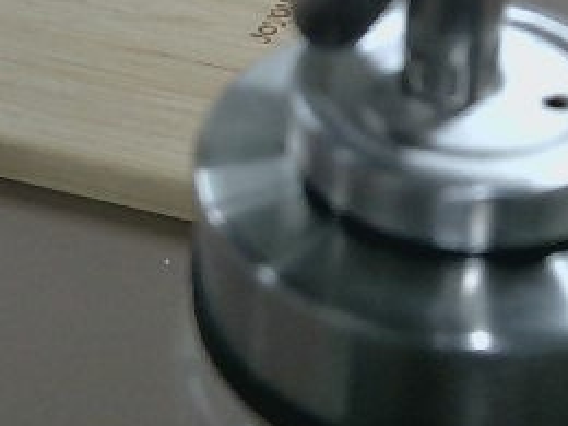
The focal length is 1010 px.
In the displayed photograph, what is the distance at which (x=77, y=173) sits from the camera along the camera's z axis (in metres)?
0.335

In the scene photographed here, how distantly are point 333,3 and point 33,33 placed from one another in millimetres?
323

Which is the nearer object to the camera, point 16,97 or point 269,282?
point 269,282

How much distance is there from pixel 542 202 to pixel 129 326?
23.0 centimetres

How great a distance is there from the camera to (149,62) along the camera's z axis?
1.217ft

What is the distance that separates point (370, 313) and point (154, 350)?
0.712ft

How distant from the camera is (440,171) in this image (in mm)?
80

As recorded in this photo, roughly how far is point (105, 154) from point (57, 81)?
0.153ft

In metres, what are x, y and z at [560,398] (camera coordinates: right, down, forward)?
(0.022, 0.015, 0.080)

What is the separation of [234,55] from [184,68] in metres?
0.019

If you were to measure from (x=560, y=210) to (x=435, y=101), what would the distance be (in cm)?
1.5

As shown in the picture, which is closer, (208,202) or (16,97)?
(208,202)

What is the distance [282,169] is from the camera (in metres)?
0.090

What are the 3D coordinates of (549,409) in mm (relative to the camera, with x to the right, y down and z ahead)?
(21, 16, 80)

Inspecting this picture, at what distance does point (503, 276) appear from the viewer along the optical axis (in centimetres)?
8.0

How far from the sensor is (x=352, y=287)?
81 mm

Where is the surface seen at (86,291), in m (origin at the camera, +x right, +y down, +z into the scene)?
(-0.057, 0.023, 0.308)

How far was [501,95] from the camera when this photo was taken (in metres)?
0.086

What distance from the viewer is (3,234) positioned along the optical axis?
32.8 centimetres

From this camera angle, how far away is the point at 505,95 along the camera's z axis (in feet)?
0.283
